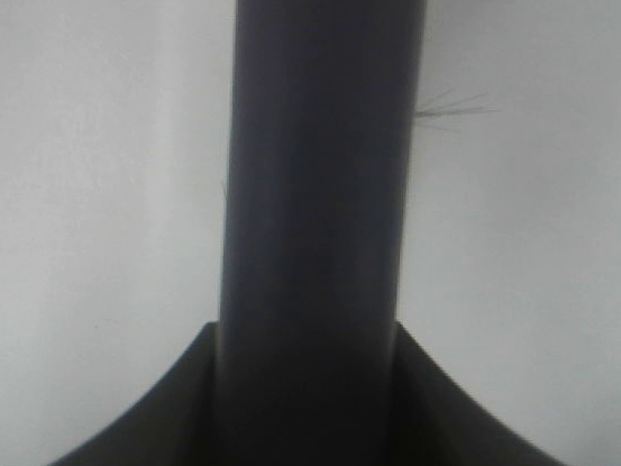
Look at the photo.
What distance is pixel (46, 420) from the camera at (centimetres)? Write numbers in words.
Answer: Twenty-seven centimetres.
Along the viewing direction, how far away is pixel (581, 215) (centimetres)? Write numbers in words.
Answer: Twenty-six centimetres.
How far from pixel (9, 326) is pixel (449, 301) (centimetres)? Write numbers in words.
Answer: Twenty centimetres.
